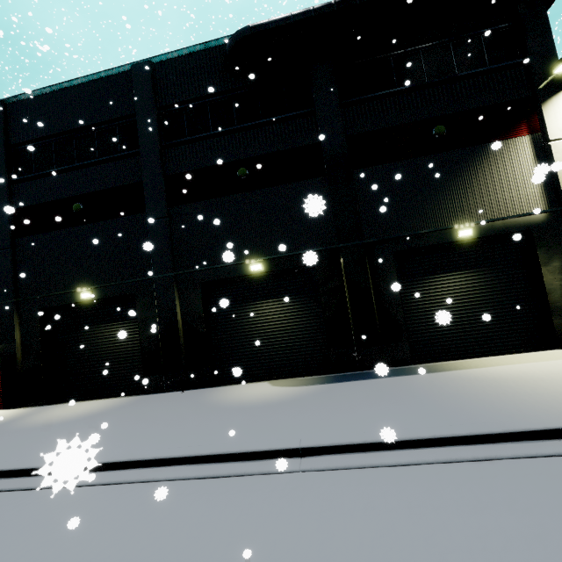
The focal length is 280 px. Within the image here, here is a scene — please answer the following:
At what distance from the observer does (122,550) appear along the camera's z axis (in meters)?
4.03

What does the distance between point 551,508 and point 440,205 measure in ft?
31.7

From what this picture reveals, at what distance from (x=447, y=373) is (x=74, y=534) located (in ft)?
32.0

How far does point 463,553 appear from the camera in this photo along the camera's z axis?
3244 millimetres

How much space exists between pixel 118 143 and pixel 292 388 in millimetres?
13467

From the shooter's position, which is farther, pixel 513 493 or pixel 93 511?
pixel 93 511

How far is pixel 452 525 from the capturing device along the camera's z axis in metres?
3.65

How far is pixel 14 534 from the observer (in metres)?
4.70

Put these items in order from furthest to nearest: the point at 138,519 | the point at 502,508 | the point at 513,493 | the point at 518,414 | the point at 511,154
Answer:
the point at 511,154, the point at 518,414, the point at 138,519, the point at 513,493, the point at 502,508

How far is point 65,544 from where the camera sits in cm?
430

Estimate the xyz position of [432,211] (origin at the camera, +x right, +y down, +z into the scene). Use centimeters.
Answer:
(586, -270, 1088)

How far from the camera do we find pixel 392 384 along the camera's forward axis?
342 inches

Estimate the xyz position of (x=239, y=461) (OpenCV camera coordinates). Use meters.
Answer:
(-0.87, 3.75, 5.84)

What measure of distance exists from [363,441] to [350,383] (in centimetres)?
393

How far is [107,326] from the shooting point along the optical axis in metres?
12.9

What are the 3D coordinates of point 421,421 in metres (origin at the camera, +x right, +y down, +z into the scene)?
(3.00, 3.02, 6.01)

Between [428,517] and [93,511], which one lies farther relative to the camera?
[93,511]

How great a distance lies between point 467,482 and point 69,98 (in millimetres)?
20059

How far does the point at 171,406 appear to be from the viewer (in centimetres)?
972

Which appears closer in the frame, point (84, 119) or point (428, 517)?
point (428, 517)

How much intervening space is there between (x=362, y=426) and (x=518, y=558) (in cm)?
318

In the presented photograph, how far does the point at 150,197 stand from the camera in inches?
489

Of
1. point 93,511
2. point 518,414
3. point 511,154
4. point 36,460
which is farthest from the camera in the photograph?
point 511,154
